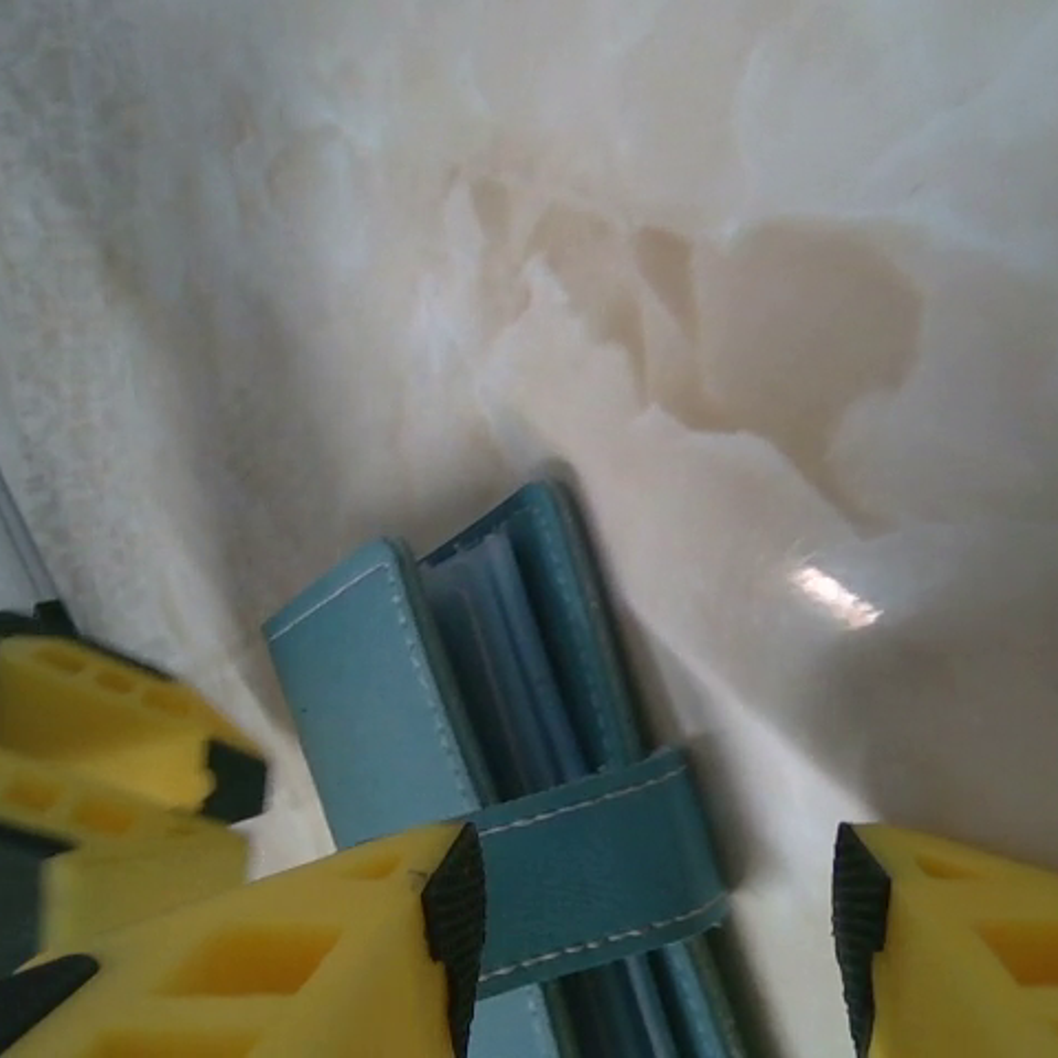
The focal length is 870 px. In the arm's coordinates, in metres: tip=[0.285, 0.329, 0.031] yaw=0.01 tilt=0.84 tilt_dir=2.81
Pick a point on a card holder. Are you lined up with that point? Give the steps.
Card holder: pixel (450, 677)
Where the gripper would land if lowered vertically: (770, 806)
Error right in the picture: about -0.043 m
Error up in the picture: about 0.009 m
Picture right, in the arm's axes = (cos(yaw), sin(yaw)) = (cos(0.01), sin(0.01)) = (1.000, 0.010)
Picture up, in the arm's axes = (-sin(yaw), cos(yaw)) = (-0.010, 1.000)
Move = error right * picture right + error up * picture up = -0.043 * (1.000, 0.010) + 0.009 * (-0.010, 1.000) = (-0.043, 0.009) m
New position = tip + move = (0.285, 0.329) + (-0.043, 0.009) = (0.242, 0.338) m
Distance to move = sqrt((-0.043)^2 + 0.009^2) = 0.044 m
Lined up (within 0.02 m)? 0.044 >= 0.02, so no
